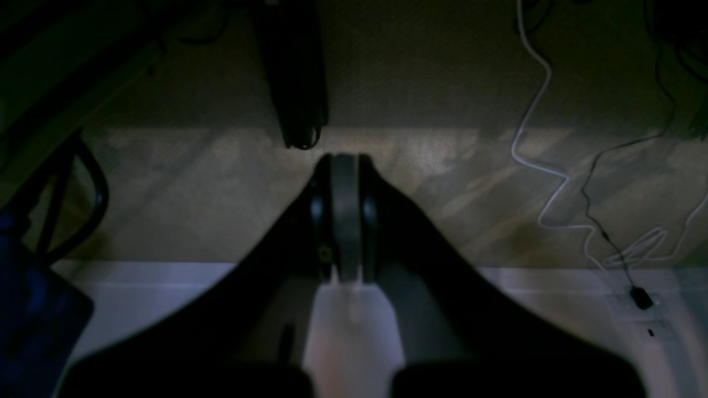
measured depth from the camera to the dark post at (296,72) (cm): 57.7
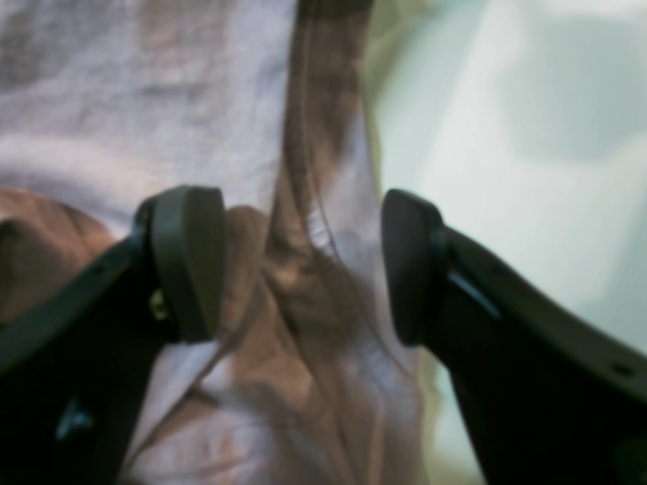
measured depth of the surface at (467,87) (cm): 13.6
